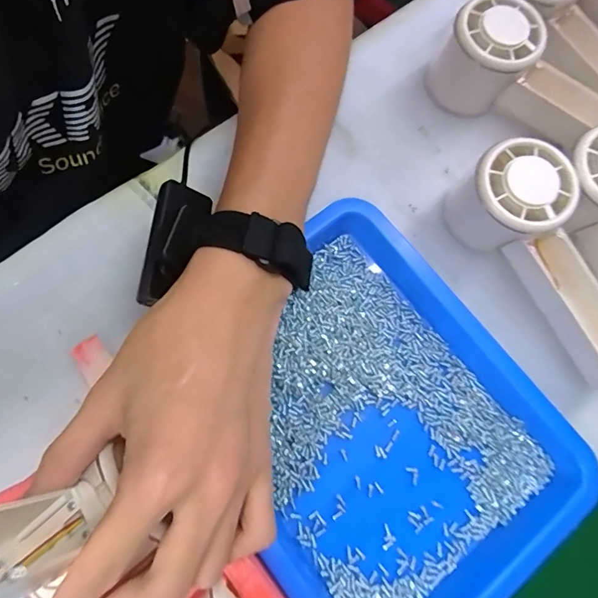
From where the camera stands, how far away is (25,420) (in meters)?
0.265

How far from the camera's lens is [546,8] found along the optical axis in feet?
0.936

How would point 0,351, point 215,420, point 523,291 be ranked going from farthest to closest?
point 523,291
point 0,351
point 215,420

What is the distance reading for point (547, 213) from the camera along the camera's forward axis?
0.262m

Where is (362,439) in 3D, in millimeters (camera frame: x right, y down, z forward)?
(37, 83, 280)

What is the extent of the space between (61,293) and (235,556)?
0.185 meters

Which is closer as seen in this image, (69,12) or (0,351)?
(69,12)

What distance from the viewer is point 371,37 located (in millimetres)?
350

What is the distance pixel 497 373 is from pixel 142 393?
8.03 inches

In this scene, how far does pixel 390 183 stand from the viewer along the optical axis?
316 mm

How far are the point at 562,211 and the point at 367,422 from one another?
0.166 metres

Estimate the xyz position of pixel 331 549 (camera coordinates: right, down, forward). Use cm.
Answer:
(1.7, 13.8, 26.7)

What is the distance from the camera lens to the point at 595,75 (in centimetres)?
30.1

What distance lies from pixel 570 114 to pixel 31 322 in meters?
0.368

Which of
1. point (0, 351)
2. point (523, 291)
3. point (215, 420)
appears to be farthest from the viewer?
point (523, 291)

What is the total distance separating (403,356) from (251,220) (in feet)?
0.450

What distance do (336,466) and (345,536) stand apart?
3.7 cm

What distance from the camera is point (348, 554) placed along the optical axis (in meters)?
0.267

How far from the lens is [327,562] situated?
0.870ft

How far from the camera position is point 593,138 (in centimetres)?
27.0

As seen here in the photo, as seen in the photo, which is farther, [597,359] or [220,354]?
[597,359]

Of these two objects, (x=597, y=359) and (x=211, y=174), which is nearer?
(x=597, y=359)

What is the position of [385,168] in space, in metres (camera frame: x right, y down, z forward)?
(0.061, -0.094, 0.318)
